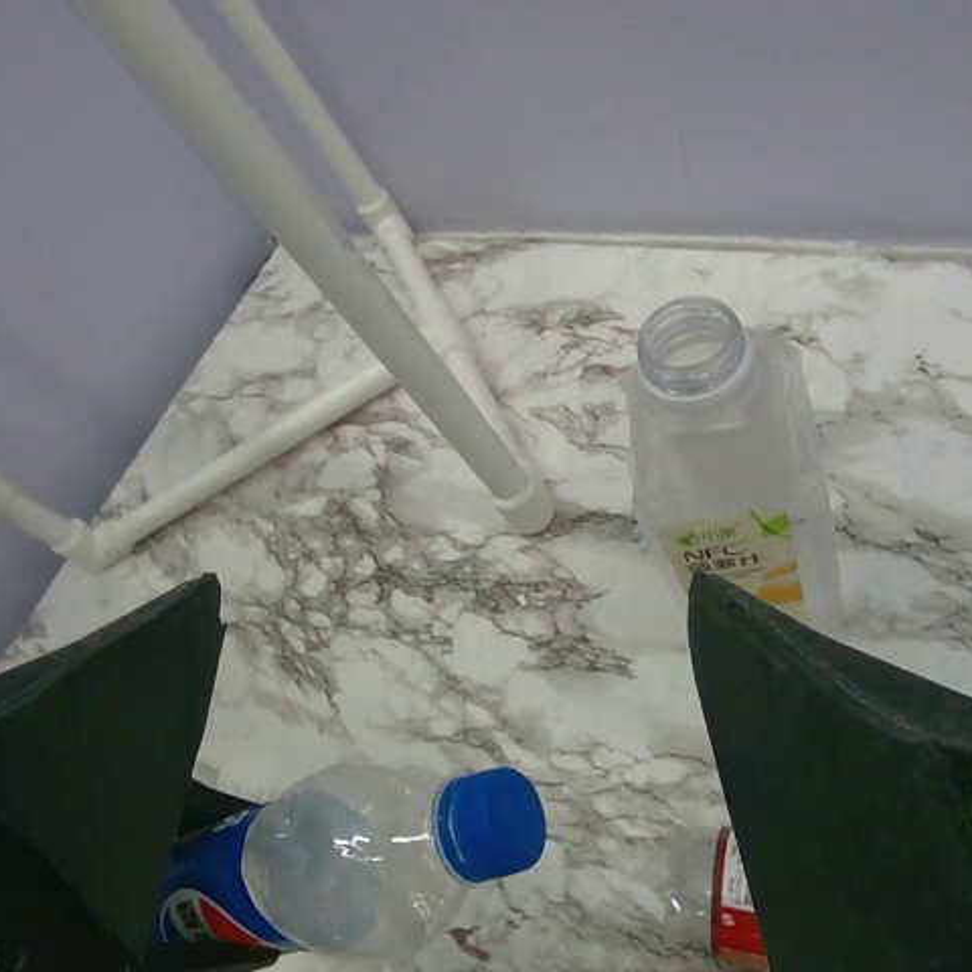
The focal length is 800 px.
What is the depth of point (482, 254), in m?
0.71
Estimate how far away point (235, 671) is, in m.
0.59
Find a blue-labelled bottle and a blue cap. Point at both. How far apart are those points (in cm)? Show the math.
Blue-labelled bottle: pixel (361, 861), depth ≈ 23.5 cm
Blue cap: pixel (491, 825), depth ≈ 21.9 cm
Difference across the image ≈ 4.2 cm
Depth difference = 23.5 − 21.9 = 1.6 cm
Distance = √(difference across the image² + depth difference²) = √(4.2² + 1.6²) = 4.5 cm
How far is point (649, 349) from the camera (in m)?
0.29
